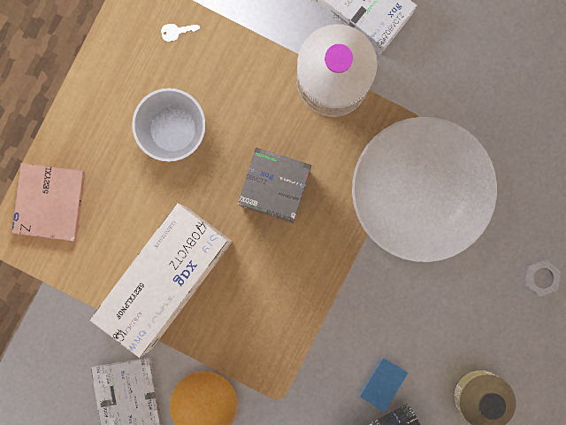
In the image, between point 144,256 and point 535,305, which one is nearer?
point 144,256

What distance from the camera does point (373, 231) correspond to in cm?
252.5

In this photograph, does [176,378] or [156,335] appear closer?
[156,335]

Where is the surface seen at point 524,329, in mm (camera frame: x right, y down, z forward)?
(292, 142, 2553)

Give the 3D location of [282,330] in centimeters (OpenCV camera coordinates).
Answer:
(-0.1, 14.3, 255.3)

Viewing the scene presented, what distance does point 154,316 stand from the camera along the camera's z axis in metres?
2.34

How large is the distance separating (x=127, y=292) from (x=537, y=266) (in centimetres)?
51.5

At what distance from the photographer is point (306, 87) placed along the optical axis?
2.32 meters

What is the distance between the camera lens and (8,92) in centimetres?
328.2

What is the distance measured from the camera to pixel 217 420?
2483 millimetres

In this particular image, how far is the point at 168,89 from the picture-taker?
97.09 inches

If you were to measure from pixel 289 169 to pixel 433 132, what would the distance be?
0.863 ft

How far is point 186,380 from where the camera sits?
98.40 inches

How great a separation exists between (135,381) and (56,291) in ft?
0.49

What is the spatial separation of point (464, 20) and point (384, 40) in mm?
146

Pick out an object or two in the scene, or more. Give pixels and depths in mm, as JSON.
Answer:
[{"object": "box", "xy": [48, 202], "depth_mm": 2528}]

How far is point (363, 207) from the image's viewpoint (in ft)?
8.30

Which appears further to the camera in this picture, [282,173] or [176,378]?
[176,378]
